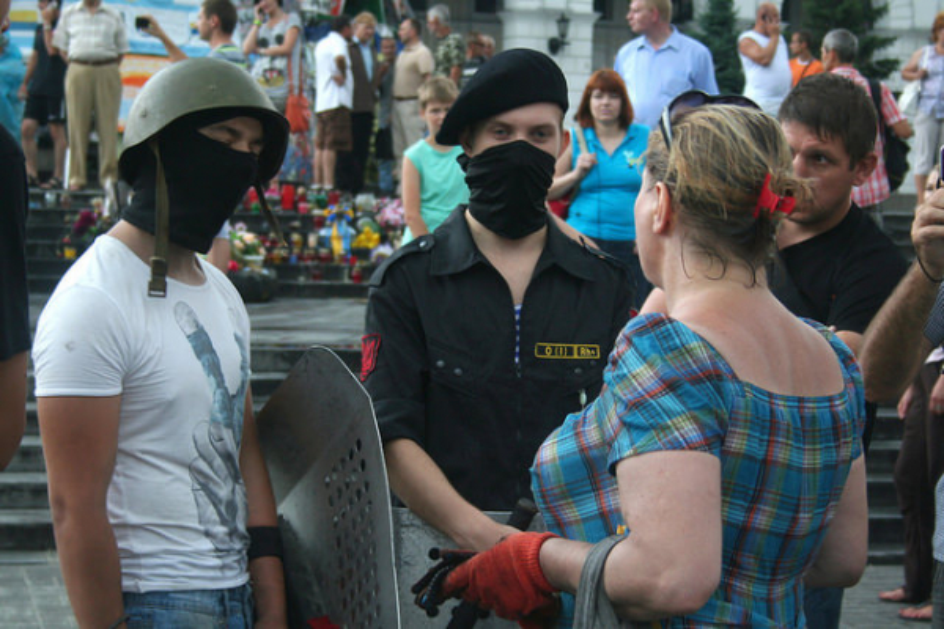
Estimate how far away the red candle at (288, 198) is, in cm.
1378.1
